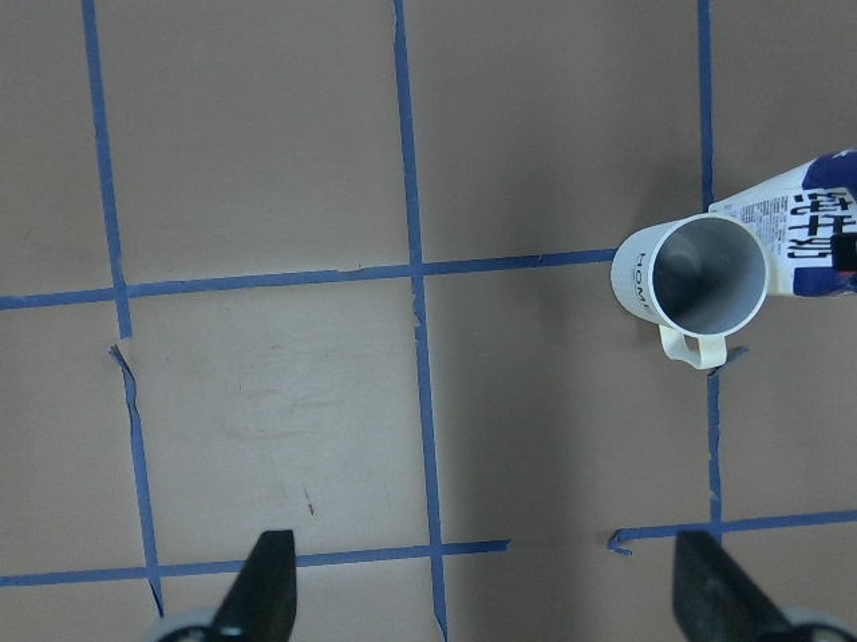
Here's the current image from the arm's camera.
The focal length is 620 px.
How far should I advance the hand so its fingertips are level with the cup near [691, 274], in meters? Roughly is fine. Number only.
0.35
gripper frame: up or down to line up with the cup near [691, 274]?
up
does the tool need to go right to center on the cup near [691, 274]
yes
